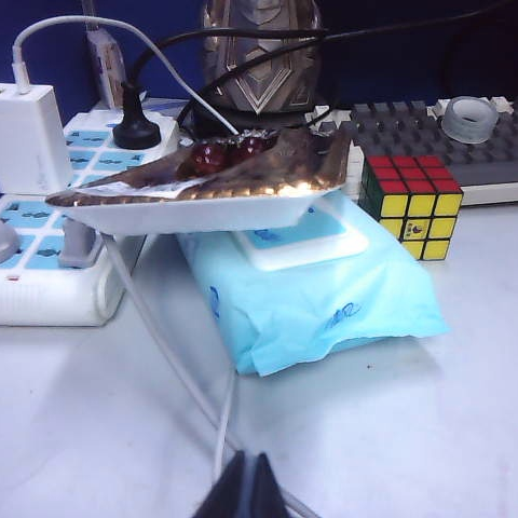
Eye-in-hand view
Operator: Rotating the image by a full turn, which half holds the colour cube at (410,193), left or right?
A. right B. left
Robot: A.
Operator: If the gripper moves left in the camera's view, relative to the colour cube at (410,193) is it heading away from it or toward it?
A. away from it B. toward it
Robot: A.
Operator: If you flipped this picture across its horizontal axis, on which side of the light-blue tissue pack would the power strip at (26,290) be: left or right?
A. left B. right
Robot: A.
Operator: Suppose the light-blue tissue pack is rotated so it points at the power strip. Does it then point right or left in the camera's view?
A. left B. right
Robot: A.
